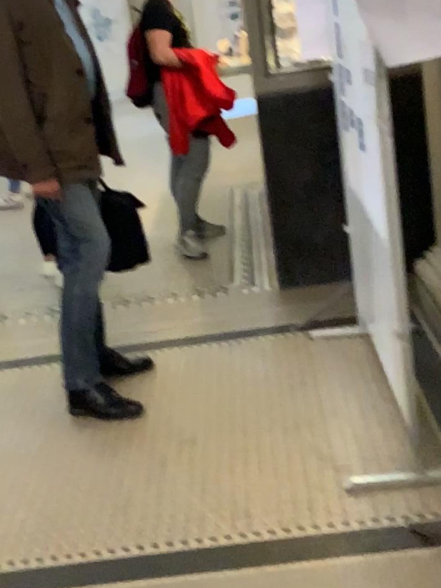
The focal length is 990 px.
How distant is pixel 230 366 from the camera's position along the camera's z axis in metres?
3.98

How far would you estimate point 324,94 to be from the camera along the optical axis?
4.39m

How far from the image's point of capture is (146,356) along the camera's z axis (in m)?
4.18

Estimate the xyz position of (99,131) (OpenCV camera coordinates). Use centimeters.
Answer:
(-46, -62, 375)

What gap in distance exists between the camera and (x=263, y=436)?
10.8 feet

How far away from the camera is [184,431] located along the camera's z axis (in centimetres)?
342

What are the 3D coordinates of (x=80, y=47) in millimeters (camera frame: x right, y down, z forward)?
(-509, -898, 3569)

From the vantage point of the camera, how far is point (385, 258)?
3.16 m

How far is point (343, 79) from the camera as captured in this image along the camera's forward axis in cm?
260

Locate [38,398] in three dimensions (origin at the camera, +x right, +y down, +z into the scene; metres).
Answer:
(-0.72, 0.41, 3.91)

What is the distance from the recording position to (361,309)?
3.34 m

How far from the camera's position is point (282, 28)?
3.93m
